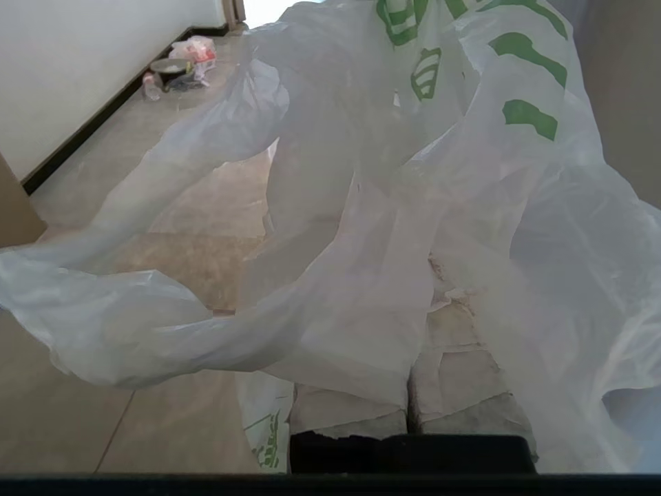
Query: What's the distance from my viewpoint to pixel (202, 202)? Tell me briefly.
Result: Estimated at 130.3 cm.
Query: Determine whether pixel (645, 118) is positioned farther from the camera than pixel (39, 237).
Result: nope
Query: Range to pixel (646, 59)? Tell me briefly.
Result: Somewhere near 36.5 cm.
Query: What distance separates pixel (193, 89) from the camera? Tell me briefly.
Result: It's 189.5 cm away.
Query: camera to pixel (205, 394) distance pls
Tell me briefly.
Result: Looks like 84.9 cm.
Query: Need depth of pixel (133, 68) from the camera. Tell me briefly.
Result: Maybe 189.5 cm.
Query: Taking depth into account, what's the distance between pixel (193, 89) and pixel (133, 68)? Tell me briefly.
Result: Approximately 26.2 cm.
